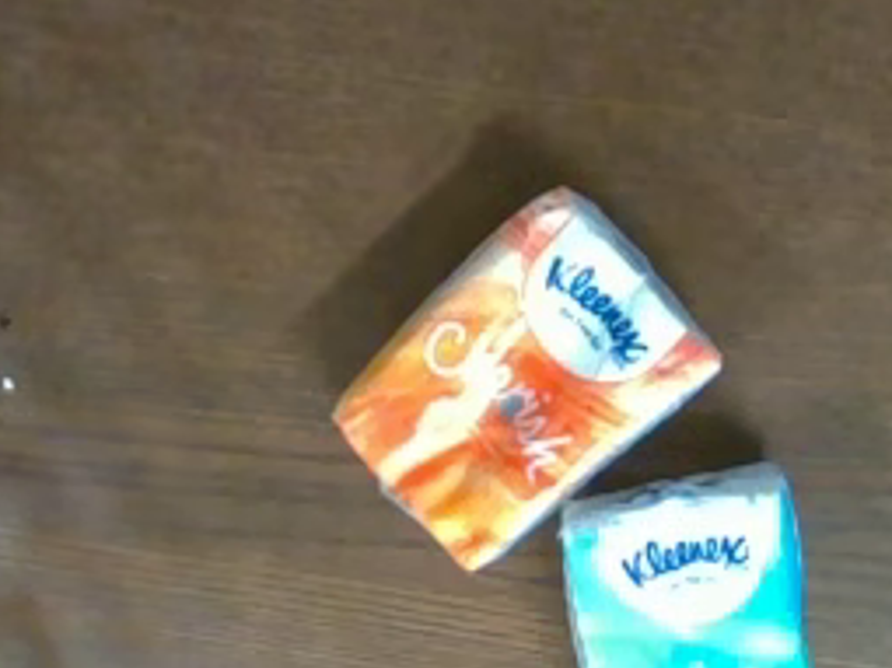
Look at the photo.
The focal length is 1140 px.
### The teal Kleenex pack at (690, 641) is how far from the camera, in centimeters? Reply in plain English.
In this image, the depth of the teal Kleenex pack at (690, 641) is roughly 25.4 centimeters.

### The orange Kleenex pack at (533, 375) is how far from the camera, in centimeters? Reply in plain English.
In this image, the depth of the orange Kleenex pack at (533, 375) is roughly 25.2 centimeters.

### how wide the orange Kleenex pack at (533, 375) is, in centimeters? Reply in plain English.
Measured across, the orange Kleenex pack at (533, 375) comes to 5.3 centimeters.

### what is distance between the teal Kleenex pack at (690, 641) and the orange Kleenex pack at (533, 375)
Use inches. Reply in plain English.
A straight line from the teal Kleenex pack at (690, 641) to the orange Kleenex pack at (533, 375) would be 2.7 inches long.

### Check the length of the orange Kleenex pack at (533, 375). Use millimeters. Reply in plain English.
Taking its longest dimension, the orange Kleenex pack at (533, 375) measures about 78 millimeters.

